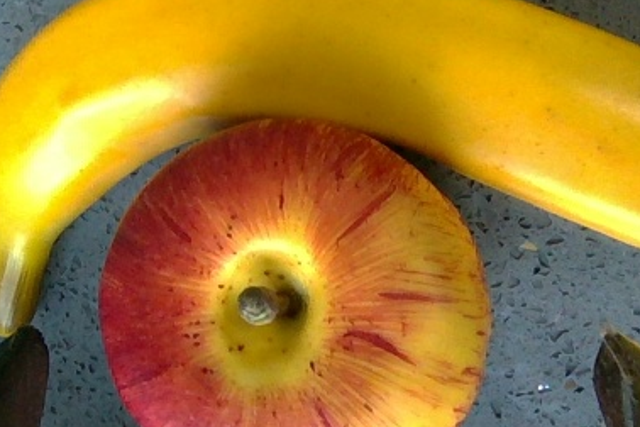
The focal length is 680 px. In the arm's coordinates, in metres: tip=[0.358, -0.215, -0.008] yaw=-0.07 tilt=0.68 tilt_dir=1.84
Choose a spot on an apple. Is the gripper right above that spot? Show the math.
Apple: at (288, 310)
Where the gripper would land: (315, 349)
Gap right in the picture ~ -0.005 m
Gap up in the picture ~ 0.007 m
Picture right, in the arm's axes = (cos(yaw), sin(yaw)) = (cos(-0.07), sin(-0.07)) = (0.998, -0.070)
Picture up, in the arm's axes = (-sin(yaw), cos(yaw)) = (0.070, 0.998)
Move = gap right * picture right + gap up * picture up = -0.005 * (0.998, -0.070) + 0.007 * (0.070, 0.998) = (-0.005, 0.007) m
Target = tip + move = (0.358, -0.215) + (-0.005, 0.007) = (0.353, -0.208) m
Distance to move = sqrt((-0.005)**2 + 0.007**2) = 0.009 m
Lined up (within 0.02 m)? 0.009 < 0.02, so yes
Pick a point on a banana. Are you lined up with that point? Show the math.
Banana: at (390, 82)
Where the gripper would land: (315, 349)
Gap right in the picture ~ 0.011 m
Gap up in the picture ~ 0.049 m
Picture right, in the arm's axes = (cos(yaw), sin(yaw)) = (cos(-0.07), sin(-0.07)) = (0.998, -0.070)
Picture up, in the arm's axes = (-sin(yaw), cos(yaw)) = (0.070, 0.998)
Move = gap right * picture right + gap up * picture up = 0.011 * (0.998, -0.070) + 0.049 * (0.070, 0.998) = (0.014, 0.048) m
Target = tip + move = (0.358, -0.215) + (0.014, 0.048) = (0.372, -0.167) m
Distance to move = sqrt(0.014**2 + 0.048**2) = 0.050 m
Lined up (within 0.02 m)? 0.050 >= 0.02, so no
